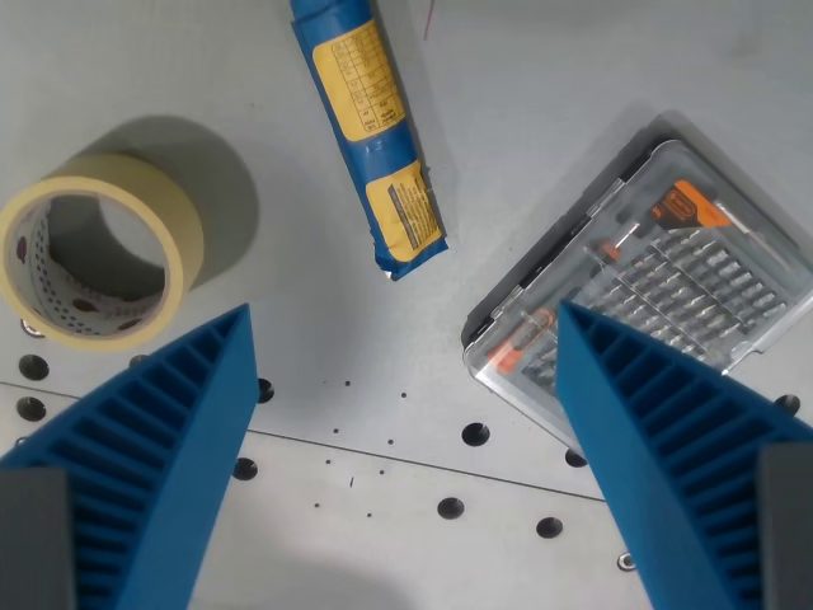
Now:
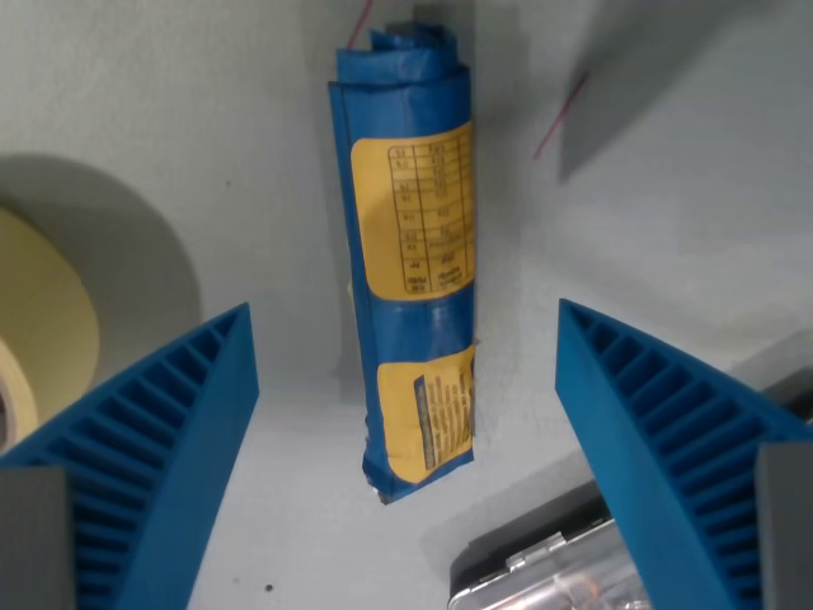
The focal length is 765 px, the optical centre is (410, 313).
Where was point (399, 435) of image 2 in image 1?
[390, 230]
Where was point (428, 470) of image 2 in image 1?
[415, 251]
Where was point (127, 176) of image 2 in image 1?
[194, 116]
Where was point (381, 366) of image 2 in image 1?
[367, 186]
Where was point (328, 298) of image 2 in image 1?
[329, 163]
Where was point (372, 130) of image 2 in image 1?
[319, 39]
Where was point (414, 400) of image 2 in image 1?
[392, 203]
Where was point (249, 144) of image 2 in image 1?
[258, 76]
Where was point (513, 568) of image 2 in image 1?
[496, 318]
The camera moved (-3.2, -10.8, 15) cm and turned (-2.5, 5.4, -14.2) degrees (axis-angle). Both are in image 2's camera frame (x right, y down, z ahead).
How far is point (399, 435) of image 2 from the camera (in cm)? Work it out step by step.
Same point in image 1: (390, 230)
Lens distortion: small
With the camera's turn undone = (390, 230) rotated by (2.5, -5.4, 14.2) degrees = (343, 184)
Parallax in y = 184 - 435 = -251 px
Pixels from centre = 184 - 313 = -129 px
Depth = (focal length · move down - pixels from centre · move ahead) / parallax = (765 · (-10.8) - (-129) · 15) / (-251) = (-8262 - (-1935)) / (-251) = -6327 / (-251) = 25.2 cm
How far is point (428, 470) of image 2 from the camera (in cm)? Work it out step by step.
Same point in image 1: (415, 251)
Lens distortion: small
With the camera's turn undone = (415, 251) rotated by (2.5, -5.4, 14.2) degrees = (363, 212)
Parallax in y = 212 - 470 = -258 px
Pixels from centre = 212 - 313 = -101 px
Depth = (focal length · move down - pixels from centre · move ahead) / parallax = (765 · (-10.8) - (-101) · 15) / (-258) = (-8262 - (-1515)) / (-258) = -6747 / (-258) = 26.2 cm
